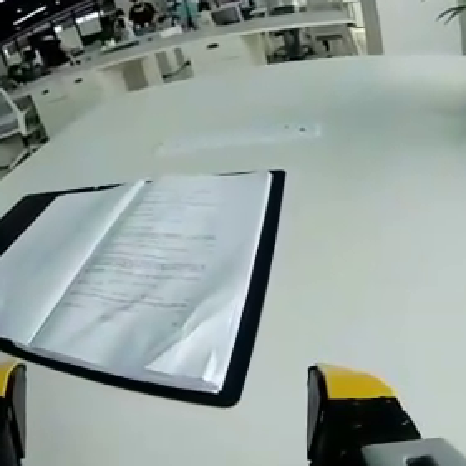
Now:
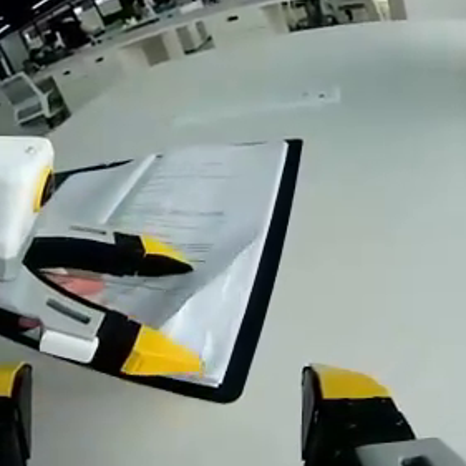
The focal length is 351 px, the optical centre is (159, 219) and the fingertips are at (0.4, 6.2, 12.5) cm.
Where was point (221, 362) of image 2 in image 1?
[219, 369]
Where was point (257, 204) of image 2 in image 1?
[246, 229]
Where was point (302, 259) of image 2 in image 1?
[289, 278]
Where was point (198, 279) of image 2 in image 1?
[192, 296]
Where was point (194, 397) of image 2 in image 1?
[193, 402]
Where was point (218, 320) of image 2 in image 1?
[213, 333]
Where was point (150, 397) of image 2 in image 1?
[147, 402]
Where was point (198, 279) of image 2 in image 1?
[192, 296]
